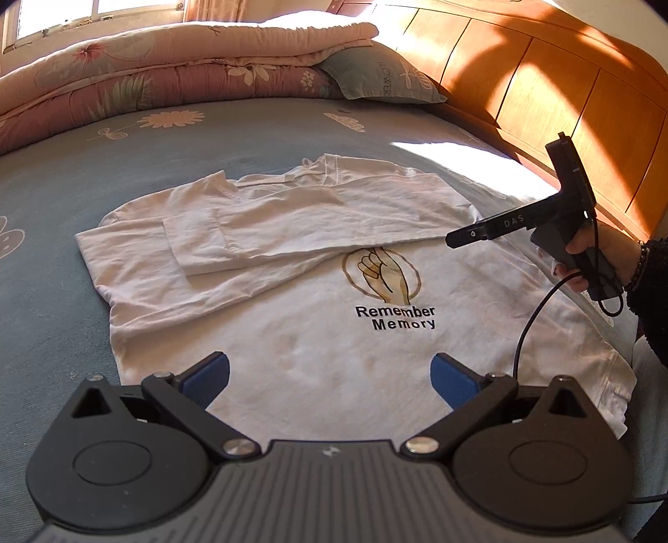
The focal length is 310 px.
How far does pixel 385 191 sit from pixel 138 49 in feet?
2.214

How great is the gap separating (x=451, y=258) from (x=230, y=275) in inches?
9.28

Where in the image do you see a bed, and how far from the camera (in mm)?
(175, 150), 414 mm

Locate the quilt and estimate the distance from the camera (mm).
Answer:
(175, 62), 562 mm

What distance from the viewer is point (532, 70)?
65.6 cm

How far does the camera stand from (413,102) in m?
0.892

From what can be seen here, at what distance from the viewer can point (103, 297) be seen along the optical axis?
197 millimetres

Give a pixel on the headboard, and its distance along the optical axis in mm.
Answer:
(542, 84), 645 mm

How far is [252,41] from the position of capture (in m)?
0.630

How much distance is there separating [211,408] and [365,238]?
225 mm

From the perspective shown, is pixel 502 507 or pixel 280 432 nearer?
pixel 502 507

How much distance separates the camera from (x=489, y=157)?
0.726m

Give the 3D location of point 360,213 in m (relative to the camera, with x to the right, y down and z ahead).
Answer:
(0.035, -0.083, 0.364)

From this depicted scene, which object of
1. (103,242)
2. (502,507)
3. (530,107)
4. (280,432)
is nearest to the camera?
(502,507)

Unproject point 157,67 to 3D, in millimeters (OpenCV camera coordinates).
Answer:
(-426, -528, 540)

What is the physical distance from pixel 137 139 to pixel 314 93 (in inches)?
22.07

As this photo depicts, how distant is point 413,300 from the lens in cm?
27.4

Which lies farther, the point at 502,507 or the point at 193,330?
the point at 193,330

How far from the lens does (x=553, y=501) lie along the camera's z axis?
0.035m

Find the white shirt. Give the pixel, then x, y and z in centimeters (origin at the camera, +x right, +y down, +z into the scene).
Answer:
(292, 292), at (-3.2, 0.8, 25.4)

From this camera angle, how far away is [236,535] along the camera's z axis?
0.036 m
